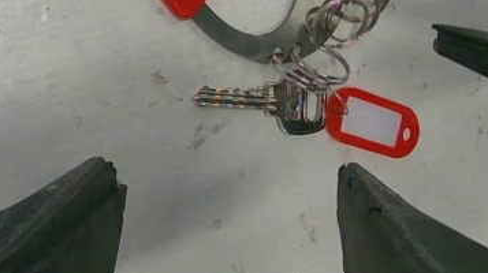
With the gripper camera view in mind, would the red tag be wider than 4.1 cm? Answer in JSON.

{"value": false}

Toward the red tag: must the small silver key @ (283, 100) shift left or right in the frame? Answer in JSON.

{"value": "right"}

